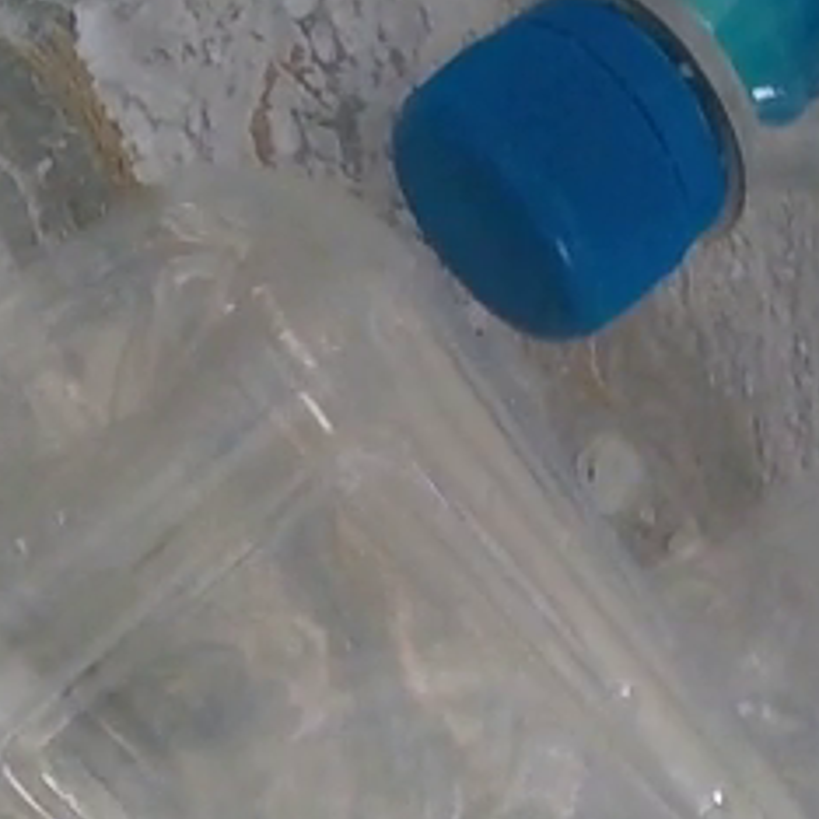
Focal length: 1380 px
Input: Is a right pan the correct fix for the blue-white cap located at <565, 155> being off-centre?
Output: yes
Input: Pushing the blue-white cap located at <565, 155> from its left side in the image, would it travel toward the edge or the middle of the photo?
Output: the edge
